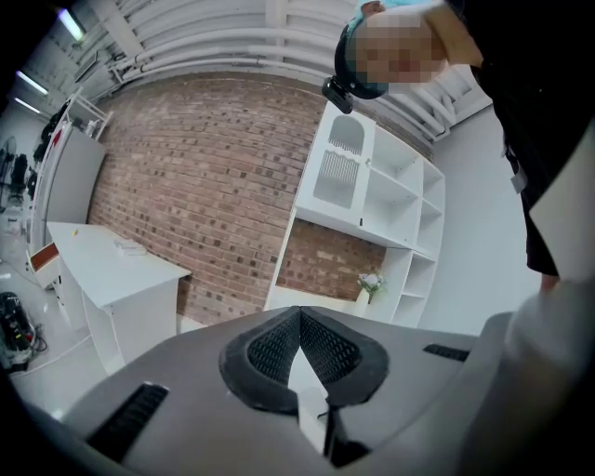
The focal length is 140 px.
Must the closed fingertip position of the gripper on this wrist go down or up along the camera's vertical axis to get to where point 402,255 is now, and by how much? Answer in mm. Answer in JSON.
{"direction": "down", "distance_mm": 62}

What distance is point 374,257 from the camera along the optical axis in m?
0.954

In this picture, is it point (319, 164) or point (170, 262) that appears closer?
point (319, 164)

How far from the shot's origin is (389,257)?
83.2 cm

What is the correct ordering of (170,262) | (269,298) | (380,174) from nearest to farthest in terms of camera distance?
1. (269,298)
2. (380,174)
3. (170,262)

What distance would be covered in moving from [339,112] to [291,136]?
15.53 inches

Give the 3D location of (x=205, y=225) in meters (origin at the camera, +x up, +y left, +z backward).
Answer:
(0.068, 0.580, -0.796)

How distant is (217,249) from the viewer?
2.645 ft

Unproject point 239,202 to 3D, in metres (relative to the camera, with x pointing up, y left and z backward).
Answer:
(0.213, 0.362, -0.828)

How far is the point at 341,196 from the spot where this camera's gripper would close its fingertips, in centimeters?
55.8

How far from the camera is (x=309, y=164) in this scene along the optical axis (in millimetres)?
565

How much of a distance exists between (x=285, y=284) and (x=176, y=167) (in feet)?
3.717

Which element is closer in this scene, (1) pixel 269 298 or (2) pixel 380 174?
(1) pixel 269 298

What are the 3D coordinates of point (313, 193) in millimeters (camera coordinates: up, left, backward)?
(177, -68, -569)

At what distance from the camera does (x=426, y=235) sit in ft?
2.633

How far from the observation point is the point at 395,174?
0.903 metres

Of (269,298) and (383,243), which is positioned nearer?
(269,298)

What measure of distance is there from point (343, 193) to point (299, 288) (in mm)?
633

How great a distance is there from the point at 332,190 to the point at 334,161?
143 mm

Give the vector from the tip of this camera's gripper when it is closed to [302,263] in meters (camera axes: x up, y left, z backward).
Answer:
(-0.122, -0.025, -0.771)

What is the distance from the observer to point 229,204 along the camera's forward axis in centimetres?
81.8

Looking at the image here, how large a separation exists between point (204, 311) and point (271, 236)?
705 millimetres

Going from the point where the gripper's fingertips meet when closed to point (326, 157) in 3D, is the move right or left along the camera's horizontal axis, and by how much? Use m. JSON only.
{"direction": "right", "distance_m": 0.125}

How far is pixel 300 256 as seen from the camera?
87.9 centimetres

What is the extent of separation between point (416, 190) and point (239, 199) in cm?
111.3

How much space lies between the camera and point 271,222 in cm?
85.6

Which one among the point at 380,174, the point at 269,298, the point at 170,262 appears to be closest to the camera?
the point at 269,298
